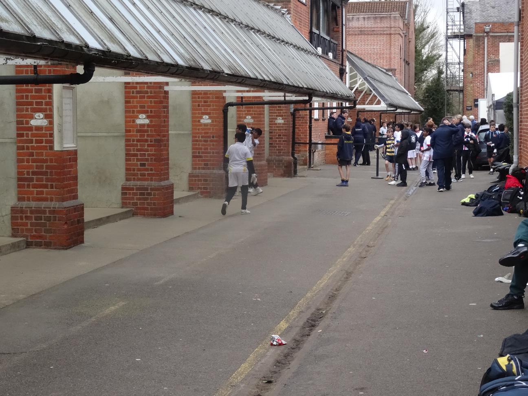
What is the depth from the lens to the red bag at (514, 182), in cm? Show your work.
Opposite edges: (504, 186), (523, 186)
Actual size across the line of sight ≈ 36.3 cm
Size in the image = 523 − 504 = 19 px
Focal length ≈ 730 px
Depth = focal length × actual size ÷ size in the image = 730 × 36.3 ÷ 19 = 1394.7 cm
